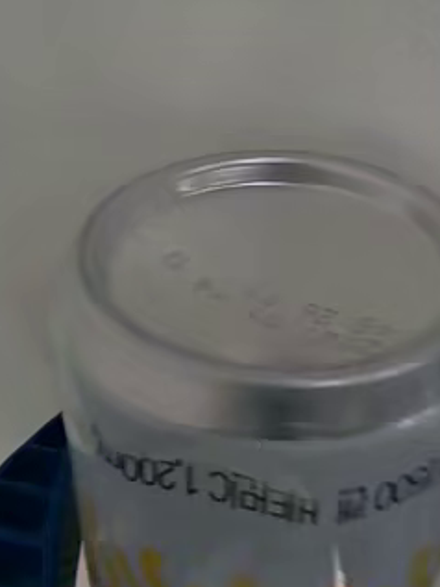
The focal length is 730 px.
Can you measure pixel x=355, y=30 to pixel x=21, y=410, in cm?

10.0 cm

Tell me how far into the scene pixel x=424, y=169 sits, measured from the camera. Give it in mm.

104 mm

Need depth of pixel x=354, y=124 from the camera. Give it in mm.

102 mm

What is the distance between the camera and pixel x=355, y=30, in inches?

3.7 in

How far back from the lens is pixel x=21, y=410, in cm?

15.1 cm

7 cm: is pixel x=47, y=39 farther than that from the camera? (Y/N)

Y

